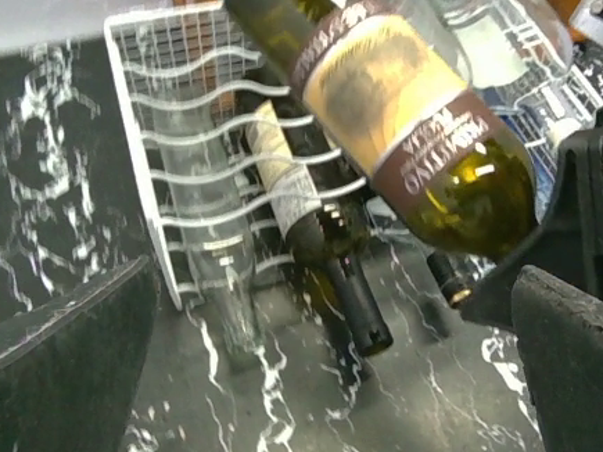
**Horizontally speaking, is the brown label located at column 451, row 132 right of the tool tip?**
yes

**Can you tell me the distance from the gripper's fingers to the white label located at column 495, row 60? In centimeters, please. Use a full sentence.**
Measured from the fingertips, the white label located at column 495, row 60 is 40.3cm away.

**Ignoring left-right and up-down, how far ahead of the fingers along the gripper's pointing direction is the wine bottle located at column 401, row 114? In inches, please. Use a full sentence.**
The remaining forward travel before the fingers are even with the wine bottle located at column 401, row 114 is 5.4in.

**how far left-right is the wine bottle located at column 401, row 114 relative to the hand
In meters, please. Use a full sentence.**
The arm's lateral step to align the jaws with the wine bottle located at column 401, row 114 is 0.032m to the right.

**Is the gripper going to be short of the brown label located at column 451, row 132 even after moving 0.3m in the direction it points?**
no

